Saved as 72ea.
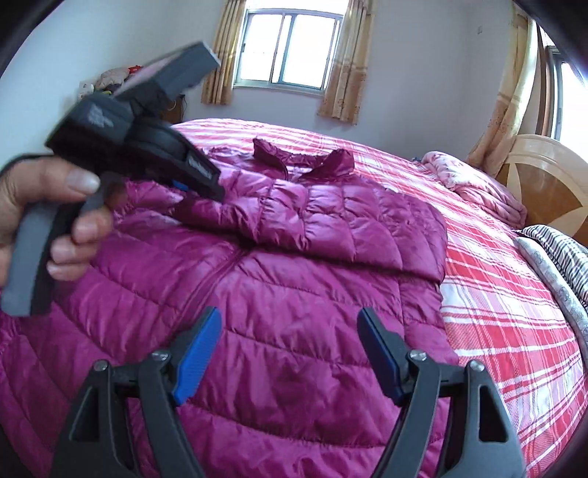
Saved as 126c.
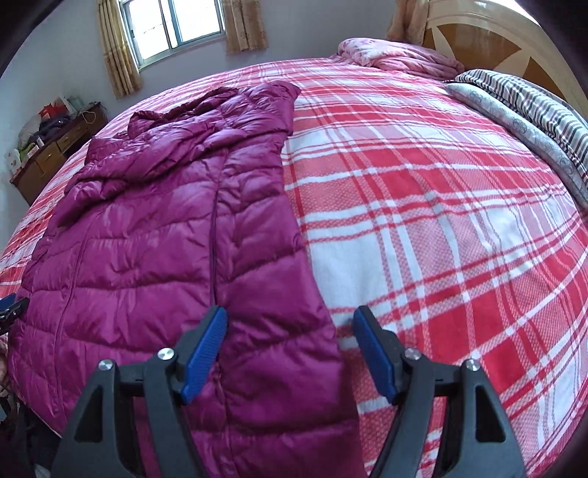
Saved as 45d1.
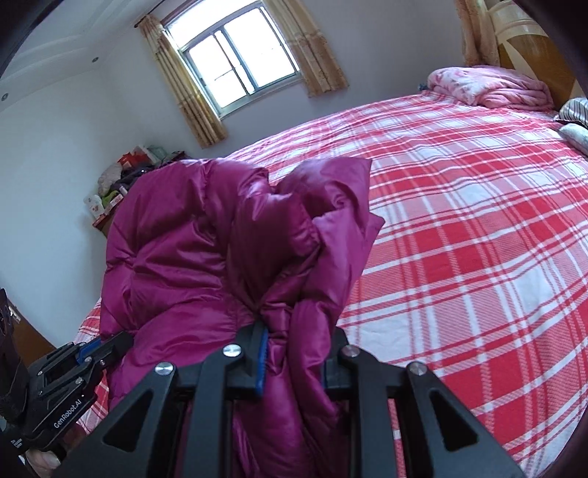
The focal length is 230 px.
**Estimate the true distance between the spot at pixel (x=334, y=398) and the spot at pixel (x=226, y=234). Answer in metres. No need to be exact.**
About 0.10 meters.

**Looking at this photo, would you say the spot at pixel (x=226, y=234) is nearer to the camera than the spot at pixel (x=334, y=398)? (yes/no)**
No.

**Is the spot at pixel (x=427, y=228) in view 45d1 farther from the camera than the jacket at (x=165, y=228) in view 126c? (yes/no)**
Yes.

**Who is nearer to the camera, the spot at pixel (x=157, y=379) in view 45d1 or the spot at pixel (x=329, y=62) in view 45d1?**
The spot at pixel (x=157, y=379) in view 45d1.

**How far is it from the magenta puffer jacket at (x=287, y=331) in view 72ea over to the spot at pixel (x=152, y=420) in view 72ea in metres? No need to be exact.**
About 0.09 meters.

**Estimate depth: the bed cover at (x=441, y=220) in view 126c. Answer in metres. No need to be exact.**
About 0.14 meters.

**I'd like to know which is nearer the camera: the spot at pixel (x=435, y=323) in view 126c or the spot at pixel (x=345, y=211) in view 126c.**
The spot at pixel (x=435, y=323) in view 126c.

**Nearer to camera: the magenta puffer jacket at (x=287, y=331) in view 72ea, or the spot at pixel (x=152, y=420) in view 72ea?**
The spot at pixel (x=152, y=420) in view 72ea.

